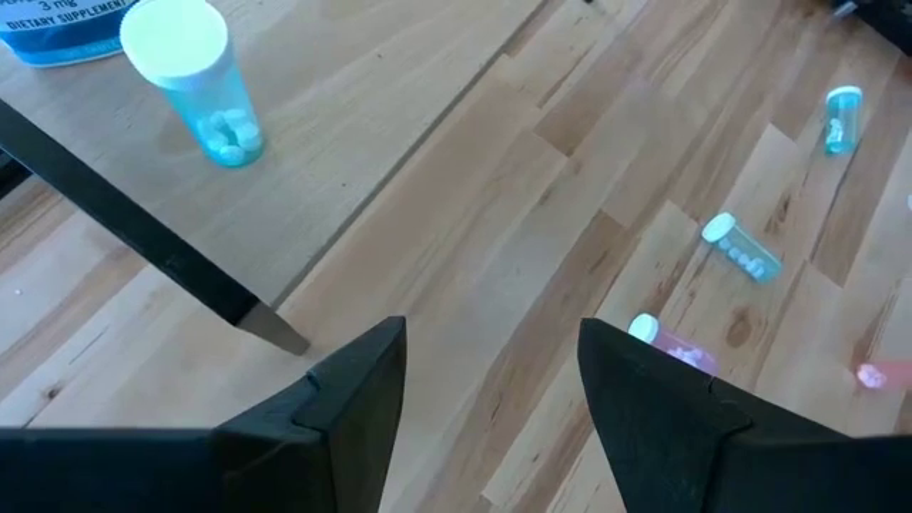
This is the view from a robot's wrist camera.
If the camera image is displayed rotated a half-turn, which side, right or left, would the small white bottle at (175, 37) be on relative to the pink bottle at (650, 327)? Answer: right
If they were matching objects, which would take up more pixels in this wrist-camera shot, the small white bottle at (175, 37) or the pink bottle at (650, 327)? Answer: the small white bottle
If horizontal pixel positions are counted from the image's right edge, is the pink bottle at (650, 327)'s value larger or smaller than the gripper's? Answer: smaller
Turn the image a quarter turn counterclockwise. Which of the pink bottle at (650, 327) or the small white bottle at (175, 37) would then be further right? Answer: the pink bottle
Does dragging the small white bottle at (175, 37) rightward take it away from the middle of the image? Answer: no
